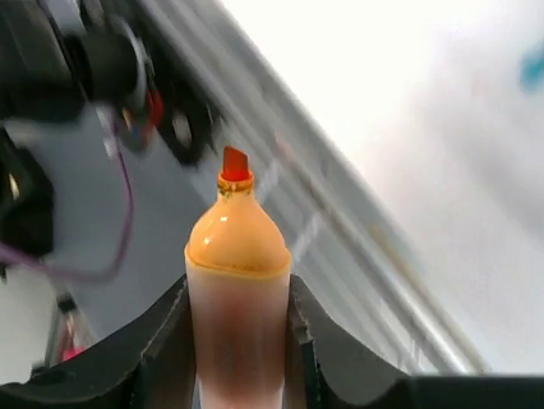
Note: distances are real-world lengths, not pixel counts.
**Question:** distance between point (438, 350) and point (447, 147)?
**Answer:** Around 12.0 cm, point to point.

**Question:** What's the depth to point (96, 320)?
**Answer:** Its depth is about 70.7 cm.

**Question:** what depth is point (198, 307) at
**Answer:** That's 12.3 cm.

**Question:** Less than 10 cm between the lens and point (447, 147)?
**Answer:** No.

**Question:** Depth to point (277, 35), please.
**Answer:** Maybe 31.1 cm.

**Question:** Give me the depth of point (179, 141).
**Answer:** The depth is 41.2 cm.

**Question:** In this picture, how far from the camera is point (438, 350)?
**Answer:** 28.7 cm or so.

**Question:** What's the range from the camera to point (478, 324)?
**Answer:** I'd estimate 25.9 cm.

